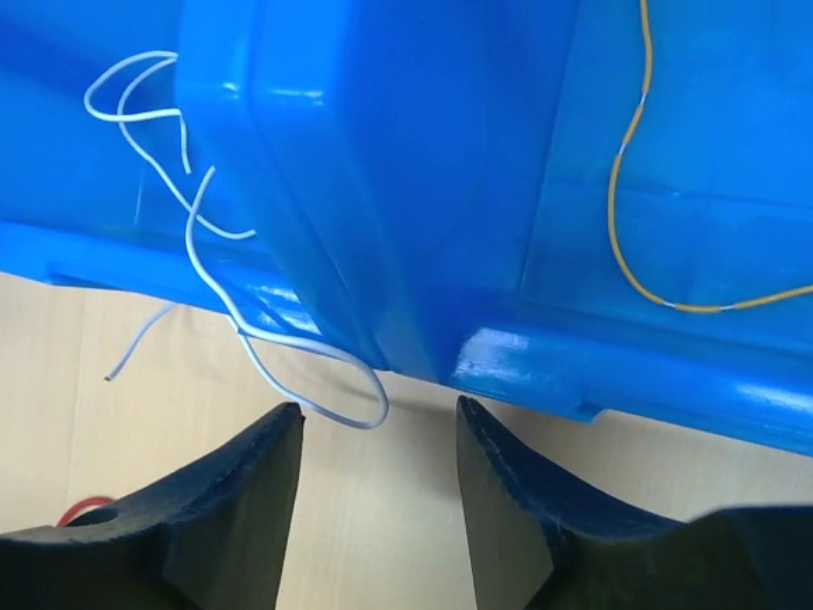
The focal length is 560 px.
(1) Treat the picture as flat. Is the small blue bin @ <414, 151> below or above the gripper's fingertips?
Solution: Above.
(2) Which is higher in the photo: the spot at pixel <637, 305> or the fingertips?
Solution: The spot at pixel <637, 305>.
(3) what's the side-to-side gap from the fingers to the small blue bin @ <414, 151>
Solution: Right: 8 mm.
